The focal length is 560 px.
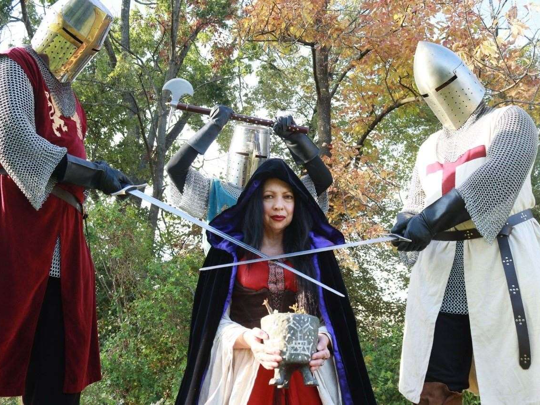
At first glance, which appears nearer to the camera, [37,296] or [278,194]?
[37,296]

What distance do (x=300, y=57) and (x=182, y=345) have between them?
845 cm

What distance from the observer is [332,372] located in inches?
95.6

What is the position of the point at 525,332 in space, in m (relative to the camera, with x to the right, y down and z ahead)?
(1.10, 0.56, 2.44)

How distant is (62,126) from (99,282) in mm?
4183

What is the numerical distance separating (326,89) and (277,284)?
6.49 metres

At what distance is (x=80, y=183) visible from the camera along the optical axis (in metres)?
2.29

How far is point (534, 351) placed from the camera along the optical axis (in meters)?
2.42

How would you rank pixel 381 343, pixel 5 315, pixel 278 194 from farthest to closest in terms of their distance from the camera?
pixel 381 343
pixel 278 194
pixel 5 315

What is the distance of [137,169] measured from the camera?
11.2 metres

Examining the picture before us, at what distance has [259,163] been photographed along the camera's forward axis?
358cm

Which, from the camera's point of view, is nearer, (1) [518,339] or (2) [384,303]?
(1) [518,339]

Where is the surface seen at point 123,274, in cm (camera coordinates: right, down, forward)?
(-157, 77, 599)

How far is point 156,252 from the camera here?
7.10m

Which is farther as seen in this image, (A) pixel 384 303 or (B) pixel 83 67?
(A) pixel 384 303

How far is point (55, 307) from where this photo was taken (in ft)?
7.64

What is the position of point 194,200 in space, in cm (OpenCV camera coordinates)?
(-44, -1, 332)

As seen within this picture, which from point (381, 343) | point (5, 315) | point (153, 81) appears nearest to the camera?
point (5, 315)

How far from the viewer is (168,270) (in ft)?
18.5

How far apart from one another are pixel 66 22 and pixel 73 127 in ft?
1.54

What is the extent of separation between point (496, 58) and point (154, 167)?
614 centimetres

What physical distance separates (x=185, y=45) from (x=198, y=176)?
767 cm

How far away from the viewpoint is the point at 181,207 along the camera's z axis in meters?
3.36
